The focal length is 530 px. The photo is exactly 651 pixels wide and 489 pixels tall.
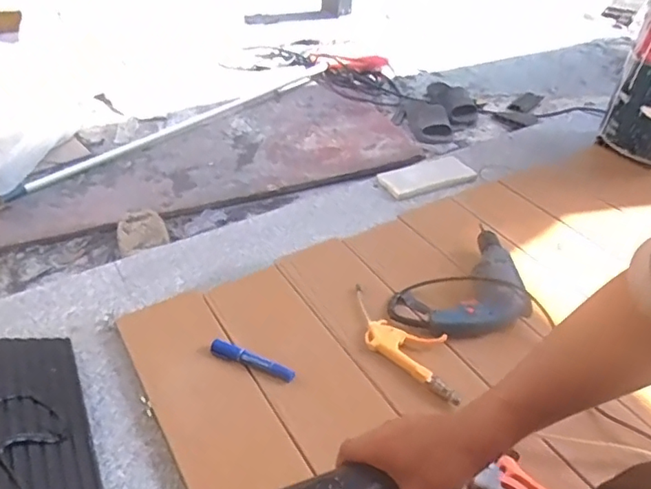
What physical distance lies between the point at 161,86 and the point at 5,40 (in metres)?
0.555

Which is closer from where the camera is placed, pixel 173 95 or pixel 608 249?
pixel 608 249

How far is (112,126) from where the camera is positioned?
5.021 ft

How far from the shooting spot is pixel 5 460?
0.657 metres

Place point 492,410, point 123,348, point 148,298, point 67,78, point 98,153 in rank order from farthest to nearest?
point 67,78 > point 98,153 > point 148,298 > point 123,348 > point 492,410

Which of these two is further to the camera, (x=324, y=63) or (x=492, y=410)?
(x=324, y=63)

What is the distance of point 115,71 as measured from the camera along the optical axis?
1808mm

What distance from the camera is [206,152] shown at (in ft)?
4.773

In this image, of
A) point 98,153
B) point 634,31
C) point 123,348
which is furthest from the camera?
point 634,31

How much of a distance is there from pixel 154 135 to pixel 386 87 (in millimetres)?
781

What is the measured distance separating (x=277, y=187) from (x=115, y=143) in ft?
1.634

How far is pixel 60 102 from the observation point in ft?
5.333

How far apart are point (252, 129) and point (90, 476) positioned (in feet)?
3.467

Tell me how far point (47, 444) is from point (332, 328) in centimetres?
44.5

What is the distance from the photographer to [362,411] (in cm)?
77.6

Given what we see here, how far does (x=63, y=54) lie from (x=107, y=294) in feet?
3.983

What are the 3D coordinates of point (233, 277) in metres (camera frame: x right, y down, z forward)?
(-0.179, 0.064, 1.032)

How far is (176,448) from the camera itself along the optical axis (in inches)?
29.70

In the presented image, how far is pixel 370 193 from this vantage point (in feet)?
4.069

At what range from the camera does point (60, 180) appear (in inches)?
51.93

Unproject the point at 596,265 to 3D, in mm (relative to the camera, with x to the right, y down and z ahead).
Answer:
(535, 41, 1049)

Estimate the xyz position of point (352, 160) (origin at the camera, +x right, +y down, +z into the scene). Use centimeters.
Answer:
(7.3, -22.6, 143.4)

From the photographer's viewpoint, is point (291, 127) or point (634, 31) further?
point (634, 31)
